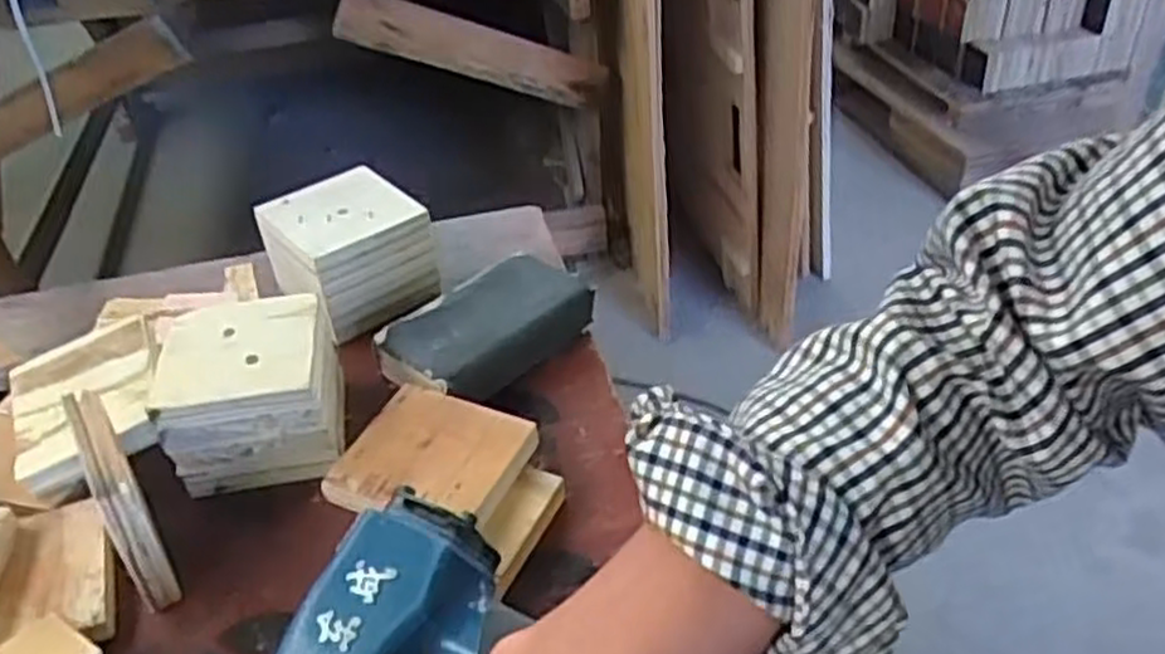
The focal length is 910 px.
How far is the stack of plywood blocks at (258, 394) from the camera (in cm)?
53.9
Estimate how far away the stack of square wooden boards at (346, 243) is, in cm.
65.5
